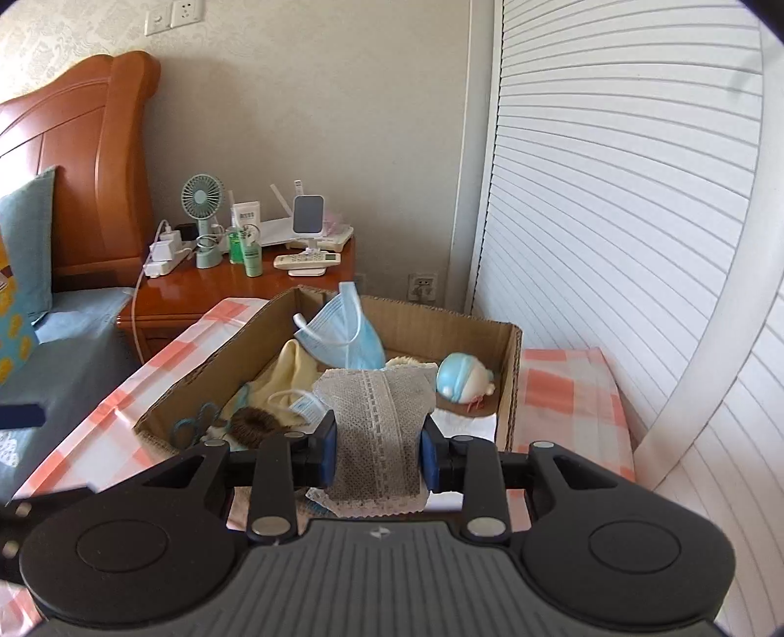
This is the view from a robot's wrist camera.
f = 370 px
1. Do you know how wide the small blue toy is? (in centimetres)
5.2
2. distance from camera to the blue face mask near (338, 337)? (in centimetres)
30.7
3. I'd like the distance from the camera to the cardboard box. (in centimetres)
38.5
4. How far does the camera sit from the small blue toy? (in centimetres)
31.4
